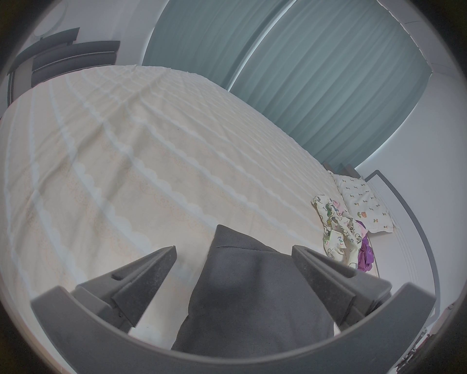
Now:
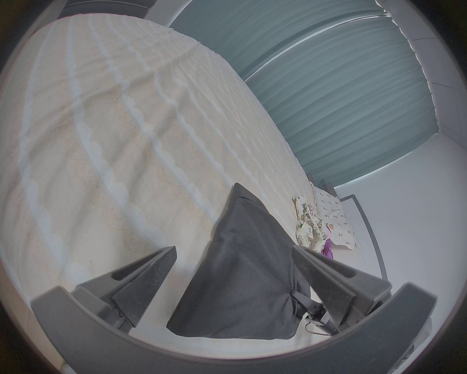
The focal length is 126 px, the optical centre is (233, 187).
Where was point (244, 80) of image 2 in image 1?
[229, 89]
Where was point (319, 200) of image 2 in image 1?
[343, 188]
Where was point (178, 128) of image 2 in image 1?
[134, 179]
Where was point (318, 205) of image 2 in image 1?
[344, 195]
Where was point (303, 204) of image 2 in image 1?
[326, 206]
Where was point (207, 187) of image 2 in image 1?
[179, 245]
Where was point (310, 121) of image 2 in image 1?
[308, 108]
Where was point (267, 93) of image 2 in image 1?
[255, 94]
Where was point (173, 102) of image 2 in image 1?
[129, 148]
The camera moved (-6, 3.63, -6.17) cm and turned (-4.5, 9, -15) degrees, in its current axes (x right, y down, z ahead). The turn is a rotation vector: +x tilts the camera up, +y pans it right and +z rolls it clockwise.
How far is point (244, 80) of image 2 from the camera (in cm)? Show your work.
In image 1: (229, 89)
Lens distortion: too large to triangulate
Depth by eye ~ 117.3 cm
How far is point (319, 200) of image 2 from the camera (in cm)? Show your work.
In image 1: (343, 188)
Lens distortion: too large to triangulate
Depth by eye ~ 107.4 cm
